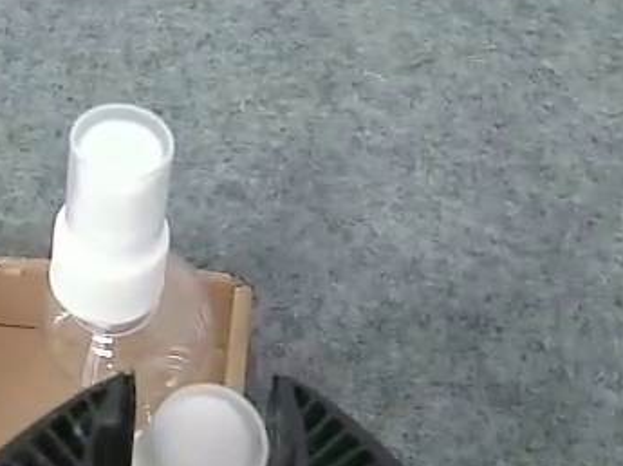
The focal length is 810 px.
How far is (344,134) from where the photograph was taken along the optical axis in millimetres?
331

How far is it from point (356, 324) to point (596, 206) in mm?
100

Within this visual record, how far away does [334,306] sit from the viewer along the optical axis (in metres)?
0.293

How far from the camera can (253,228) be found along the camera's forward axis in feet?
1.013

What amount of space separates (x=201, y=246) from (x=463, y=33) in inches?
5.76

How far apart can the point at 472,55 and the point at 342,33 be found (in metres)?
0.055

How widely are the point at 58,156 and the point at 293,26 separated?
116 millimetres

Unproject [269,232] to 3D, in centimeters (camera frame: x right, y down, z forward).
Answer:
(-1.6, 0.0, 30.9)

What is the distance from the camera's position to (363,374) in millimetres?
280

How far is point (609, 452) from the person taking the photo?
267mm

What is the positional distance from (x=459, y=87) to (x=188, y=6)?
121mm

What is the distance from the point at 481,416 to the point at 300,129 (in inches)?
5.22

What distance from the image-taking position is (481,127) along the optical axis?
33.3cm

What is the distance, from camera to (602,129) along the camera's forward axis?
0.332 m

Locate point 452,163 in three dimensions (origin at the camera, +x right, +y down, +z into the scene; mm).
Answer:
(54, -27, 324)

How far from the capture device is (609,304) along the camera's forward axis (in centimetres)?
29.4

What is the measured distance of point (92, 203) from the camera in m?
0.139

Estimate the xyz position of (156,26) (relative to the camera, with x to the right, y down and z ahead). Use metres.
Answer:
(-0.068, -0.090, 0.354)
